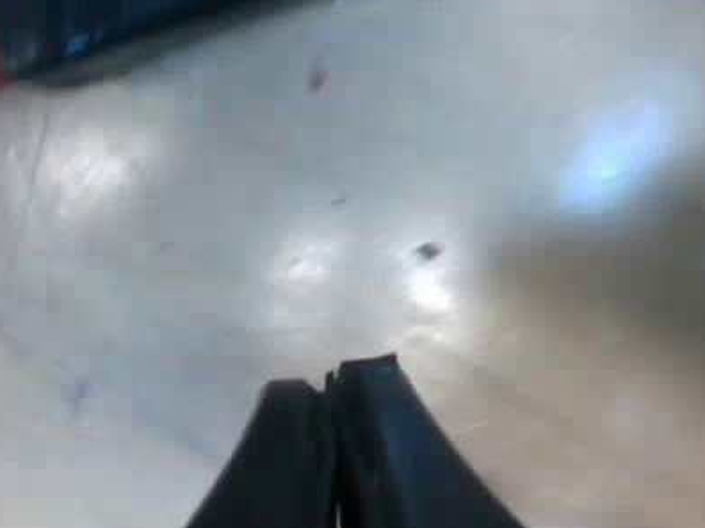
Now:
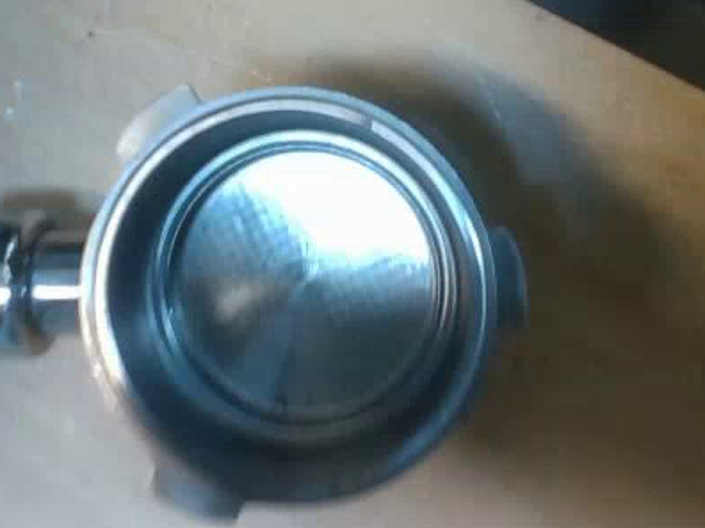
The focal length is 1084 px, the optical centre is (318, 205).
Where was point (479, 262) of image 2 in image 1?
out of view
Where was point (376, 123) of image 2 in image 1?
out of view
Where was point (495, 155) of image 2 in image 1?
out of view
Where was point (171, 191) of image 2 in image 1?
out of view
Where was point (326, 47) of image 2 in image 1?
out of view
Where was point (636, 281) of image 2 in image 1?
out of view
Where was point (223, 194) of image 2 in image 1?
out of view
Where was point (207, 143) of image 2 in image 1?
out of view
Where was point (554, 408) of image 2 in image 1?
out of view
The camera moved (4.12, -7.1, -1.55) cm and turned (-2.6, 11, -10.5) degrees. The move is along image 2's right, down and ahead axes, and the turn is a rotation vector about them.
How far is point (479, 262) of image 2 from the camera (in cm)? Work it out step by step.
Same point in image 1: out of view, so can't triangulate
Estimated depth ≈ 15.2 cm
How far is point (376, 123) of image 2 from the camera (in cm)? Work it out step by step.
Same point in image 1: out of view, so can't triangulate
Estimated depth ≈ 15.3 cm
